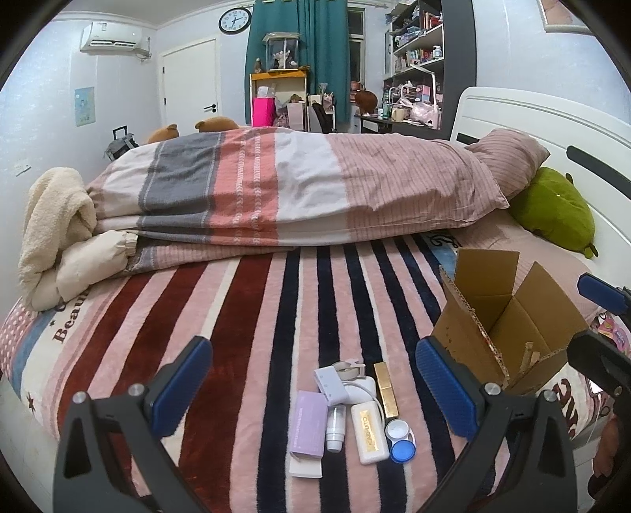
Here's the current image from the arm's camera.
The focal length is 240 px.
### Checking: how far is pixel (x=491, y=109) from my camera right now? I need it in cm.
77.4

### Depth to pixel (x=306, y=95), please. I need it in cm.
219.0

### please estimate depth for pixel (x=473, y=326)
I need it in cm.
18.8

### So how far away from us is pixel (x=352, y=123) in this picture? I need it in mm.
2470

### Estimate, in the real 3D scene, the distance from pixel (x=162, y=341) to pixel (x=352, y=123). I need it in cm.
288.4

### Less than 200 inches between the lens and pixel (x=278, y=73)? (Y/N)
Y

